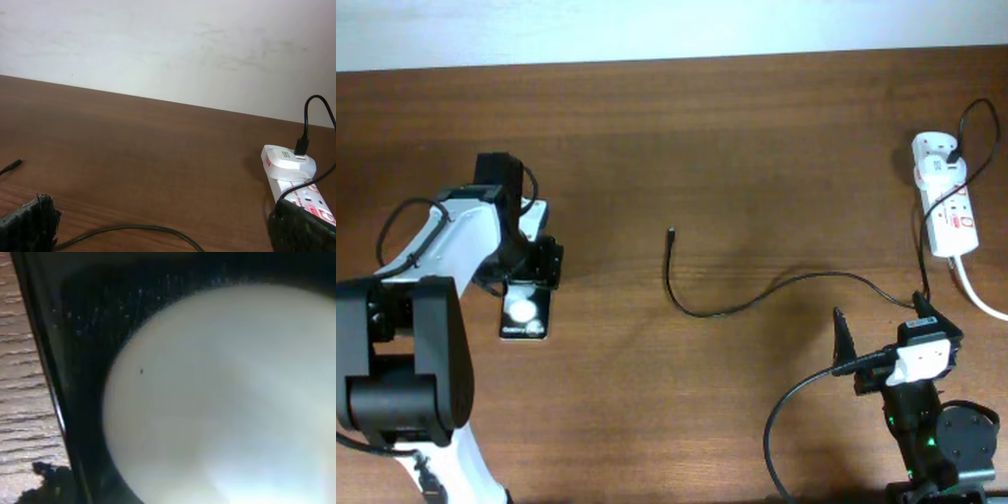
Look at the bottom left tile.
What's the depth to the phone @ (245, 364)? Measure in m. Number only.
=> 0.074
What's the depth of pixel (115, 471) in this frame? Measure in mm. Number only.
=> 91
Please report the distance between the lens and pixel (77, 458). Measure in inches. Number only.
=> 3.6
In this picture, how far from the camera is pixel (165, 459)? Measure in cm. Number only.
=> 8.4
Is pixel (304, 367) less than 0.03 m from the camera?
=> nope
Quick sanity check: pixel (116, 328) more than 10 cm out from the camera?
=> nope
